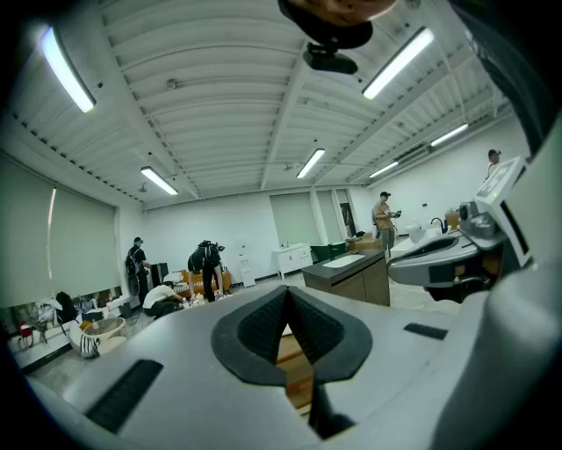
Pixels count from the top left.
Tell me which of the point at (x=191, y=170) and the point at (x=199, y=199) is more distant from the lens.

the point at (x=199, y=199)

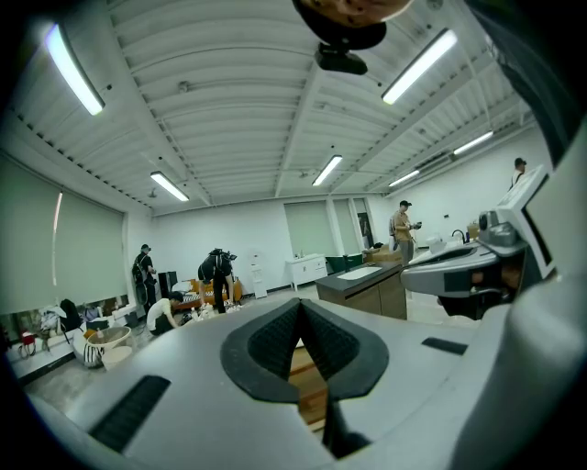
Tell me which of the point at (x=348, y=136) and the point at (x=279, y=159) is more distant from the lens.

the point at (x=279, y=159)

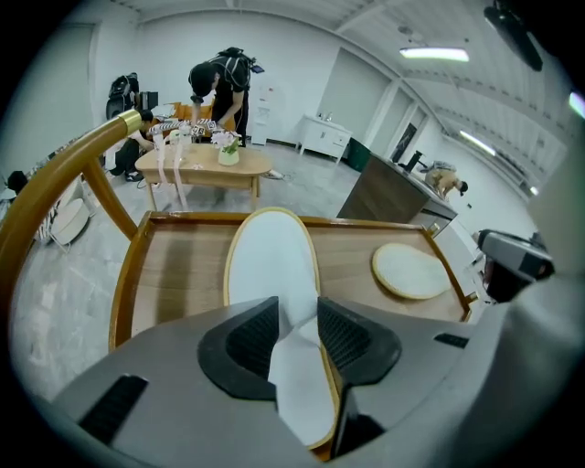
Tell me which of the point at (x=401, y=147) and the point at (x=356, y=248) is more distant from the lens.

the point at (x=401, y=147)

